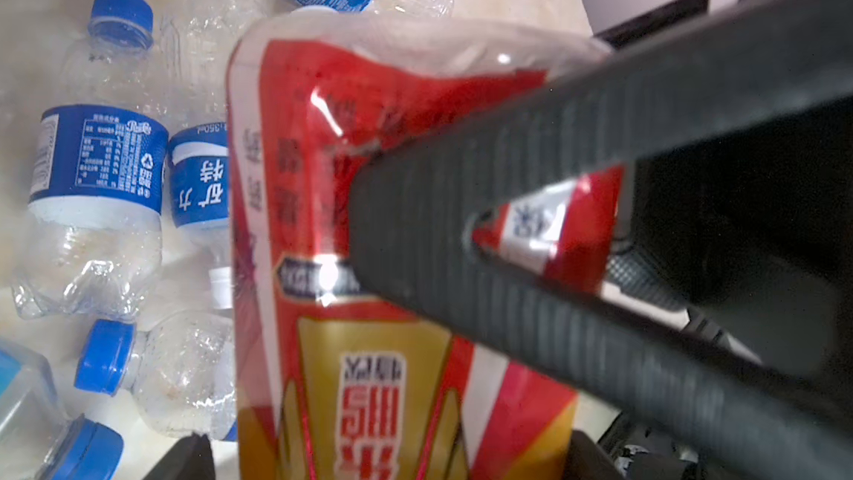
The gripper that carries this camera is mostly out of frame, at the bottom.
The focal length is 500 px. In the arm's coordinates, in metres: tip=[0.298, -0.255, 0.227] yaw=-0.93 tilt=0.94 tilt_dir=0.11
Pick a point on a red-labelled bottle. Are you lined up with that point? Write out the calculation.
Red-labelled bottle: pixel (389, 373)
Where the gripper would land, going straight down: (372, 468)
Gap right in the image: about -0.018 m, ignoring height (the point only appears right of the landing spot because of the viewpoint)
Gap up in the image: about 0.017 m
Image right, in the arm's axes = (cos(yaw), sin(yaw)) = (cos(-0.93), sin(-0.93)) = (0.598, -0.802)
Image up, in the arm's axes = (-sin(yaw), cos(yaw)) = (0.802, 0.598)
Move = gap right * image right + gap up * image up = -0.018 * (0.598, -0.802) + 0.017 * (0.802, 0.598) = (0.003, 0.025) m
Target = tip + move = (0.298, -0.255) + (0.003, 0.025) = (0.301, -0.230) m
Length of the move = sqrt(0.003^2 + 0.025^2) = 0.025 m
Lined up (within 0.02 m)? 0.025 >= 0.02, so no
